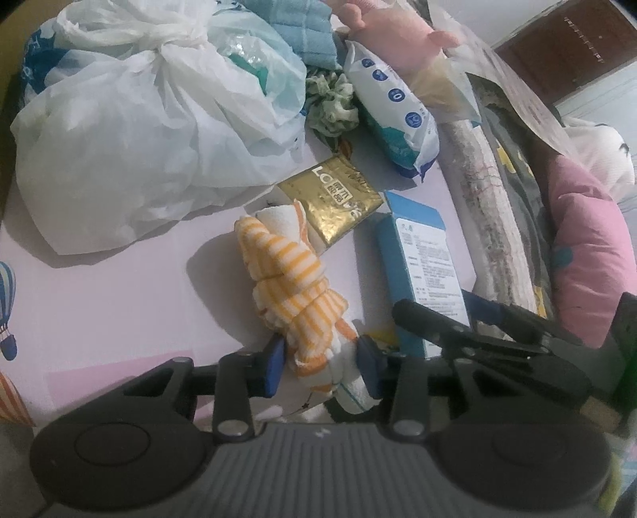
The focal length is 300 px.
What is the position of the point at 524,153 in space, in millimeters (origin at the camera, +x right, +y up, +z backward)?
(415, 245, -472)

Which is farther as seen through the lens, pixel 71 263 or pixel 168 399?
pixel 71 263

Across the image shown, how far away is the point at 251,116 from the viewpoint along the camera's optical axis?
0.140 metres

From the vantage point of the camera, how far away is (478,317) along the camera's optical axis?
9.10 inches

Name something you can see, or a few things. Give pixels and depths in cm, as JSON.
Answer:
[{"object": "orange-striped knotted cloth", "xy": [293, 275], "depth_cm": 14.1}]

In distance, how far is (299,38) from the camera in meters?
0.188

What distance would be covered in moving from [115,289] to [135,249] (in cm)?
2.8

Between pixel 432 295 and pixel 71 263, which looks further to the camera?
pixel 432 295

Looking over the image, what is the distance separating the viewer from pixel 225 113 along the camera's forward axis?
0.130 metres

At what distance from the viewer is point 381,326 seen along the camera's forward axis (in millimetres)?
230

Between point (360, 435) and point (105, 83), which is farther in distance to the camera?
point (105, 83)

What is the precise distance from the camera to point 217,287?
17.9cm

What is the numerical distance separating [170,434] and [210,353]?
11.9cm

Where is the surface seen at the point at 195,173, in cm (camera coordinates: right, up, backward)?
(-6.8, 5.2, -14.0)

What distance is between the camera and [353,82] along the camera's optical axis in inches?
8.70

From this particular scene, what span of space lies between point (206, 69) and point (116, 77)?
45 millimetres

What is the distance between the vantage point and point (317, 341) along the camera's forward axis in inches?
5.35

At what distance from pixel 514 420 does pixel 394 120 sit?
0.756ft
